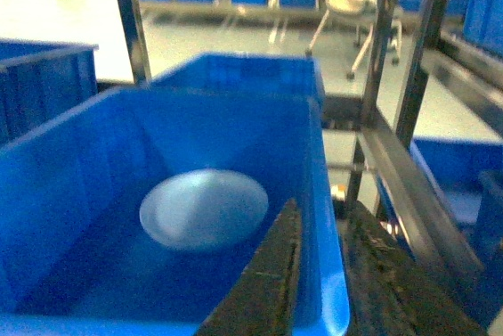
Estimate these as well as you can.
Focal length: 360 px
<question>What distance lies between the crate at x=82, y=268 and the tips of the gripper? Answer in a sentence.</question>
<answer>The gap from the gripper tips to the crate at x=82, y=268 is around 17.5 inches.</answer>
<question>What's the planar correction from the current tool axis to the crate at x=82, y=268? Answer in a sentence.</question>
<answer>The sideways and vertical offset from the gripper's axis to the crate at x=82, y=268 is 10.4 inches left and 11.5 inches down.</answer>
